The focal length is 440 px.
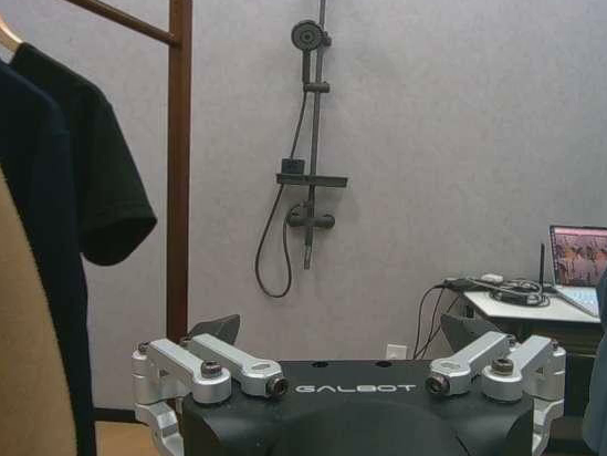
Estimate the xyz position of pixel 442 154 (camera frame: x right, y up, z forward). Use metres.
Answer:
(0.569, 0.299, 1.755)

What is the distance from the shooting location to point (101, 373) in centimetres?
194.3

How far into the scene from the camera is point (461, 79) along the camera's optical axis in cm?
171.8

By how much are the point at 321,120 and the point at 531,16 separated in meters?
0.926

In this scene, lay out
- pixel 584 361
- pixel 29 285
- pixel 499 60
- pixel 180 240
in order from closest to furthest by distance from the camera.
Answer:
pixel 29 285
pixel 180 240
pixel 584 361
pixel 499 60

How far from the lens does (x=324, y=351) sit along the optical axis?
187.1 centimetres

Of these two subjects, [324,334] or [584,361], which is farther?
[324,334]

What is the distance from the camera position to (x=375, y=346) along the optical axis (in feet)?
6.085

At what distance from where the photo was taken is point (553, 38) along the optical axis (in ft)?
5.506

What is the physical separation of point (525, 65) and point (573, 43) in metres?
0.204

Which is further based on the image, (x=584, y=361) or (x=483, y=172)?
(x=483, y=172)

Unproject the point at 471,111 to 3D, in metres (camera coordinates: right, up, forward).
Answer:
(0.680, 0.471, 1.729)

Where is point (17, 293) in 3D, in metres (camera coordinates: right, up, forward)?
(-0.259, -0.060, 0.402)

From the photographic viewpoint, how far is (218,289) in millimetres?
1873

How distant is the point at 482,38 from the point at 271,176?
1.011 metres

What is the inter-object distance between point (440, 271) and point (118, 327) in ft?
4.589

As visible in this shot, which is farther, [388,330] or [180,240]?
[388,330]

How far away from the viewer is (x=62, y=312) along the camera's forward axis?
0.480 m

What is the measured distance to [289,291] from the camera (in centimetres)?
186.0

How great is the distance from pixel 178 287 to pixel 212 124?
954 millimetres

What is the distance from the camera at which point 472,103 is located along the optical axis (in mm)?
1726

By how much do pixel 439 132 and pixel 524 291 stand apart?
0.696 metres

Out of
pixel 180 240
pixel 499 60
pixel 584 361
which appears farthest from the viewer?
pixel 499 60
